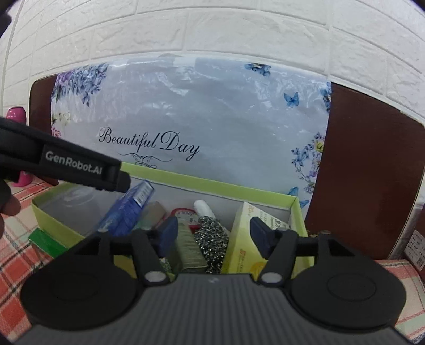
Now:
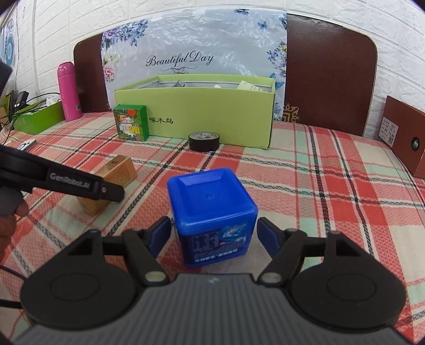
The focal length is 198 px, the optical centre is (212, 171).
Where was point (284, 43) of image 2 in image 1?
[322, 136]
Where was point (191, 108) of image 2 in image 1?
hidden
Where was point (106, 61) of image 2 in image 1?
[55, 120]
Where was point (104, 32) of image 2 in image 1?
[59, 75]
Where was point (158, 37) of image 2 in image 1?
[118, 98]
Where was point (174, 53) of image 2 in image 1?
[138, 129]
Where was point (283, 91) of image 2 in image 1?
[305, 215]
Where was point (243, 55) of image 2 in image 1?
[251, 150]
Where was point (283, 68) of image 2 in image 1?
[313, 179]
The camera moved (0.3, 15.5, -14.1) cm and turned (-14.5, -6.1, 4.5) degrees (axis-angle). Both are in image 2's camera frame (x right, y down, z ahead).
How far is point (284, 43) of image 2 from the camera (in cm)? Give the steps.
In image 1: (322, 136)
Lens distortion: too large to triangulate
Depth ≈ 32.0 cm
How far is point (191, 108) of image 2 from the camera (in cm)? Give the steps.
In image 1: hidden, so can't triangulate
Depth ≈ 28.7 cm
